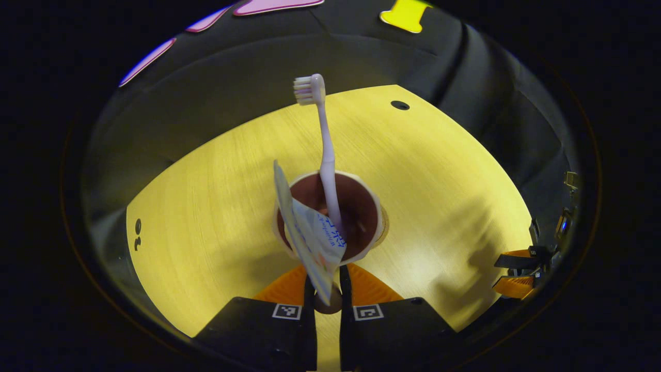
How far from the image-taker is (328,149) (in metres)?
0.129

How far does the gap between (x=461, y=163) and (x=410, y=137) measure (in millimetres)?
144

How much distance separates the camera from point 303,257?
98mm

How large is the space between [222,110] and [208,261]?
0.330 m

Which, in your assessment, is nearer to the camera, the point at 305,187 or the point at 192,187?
the point at 305,187

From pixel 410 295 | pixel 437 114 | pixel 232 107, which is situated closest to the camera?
pixel 410 295

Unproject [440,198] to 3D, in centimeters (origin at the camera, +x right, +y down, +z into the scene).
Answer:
(20.0, 1.5, 24.9)

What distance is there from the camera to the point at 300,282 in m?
0.104

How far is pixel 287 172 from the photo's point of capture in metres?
0.276

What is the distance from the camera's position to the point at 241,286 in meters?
0.185

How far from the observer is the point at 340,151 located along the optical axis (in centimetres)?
29.6

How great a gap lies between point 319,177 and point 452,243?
256mm

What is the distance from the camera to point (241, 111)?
28.9 cm

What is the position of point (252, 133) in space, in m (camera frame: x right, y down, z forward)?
(-0.172, -0.149, 0.324)

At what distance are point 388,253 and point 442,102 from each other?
727 millimetres

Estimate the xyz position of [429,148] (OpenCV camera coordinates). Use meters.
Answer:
(0.217, -0.105, 0.302)

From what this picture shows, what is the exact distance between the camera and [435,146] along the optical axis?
1.005 feet

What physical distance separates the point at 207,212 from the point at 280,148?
197 millimetres

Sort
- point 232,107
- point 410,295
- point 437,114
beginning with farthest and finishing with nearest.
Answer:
point 437,114, point 232,107, point 410,295

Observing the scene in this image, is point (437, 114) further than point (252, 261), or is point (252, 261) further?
point (437, 114)

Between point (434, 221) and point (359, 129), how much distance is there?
0.818 feet

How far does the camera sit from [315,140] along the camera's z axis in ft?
1.014
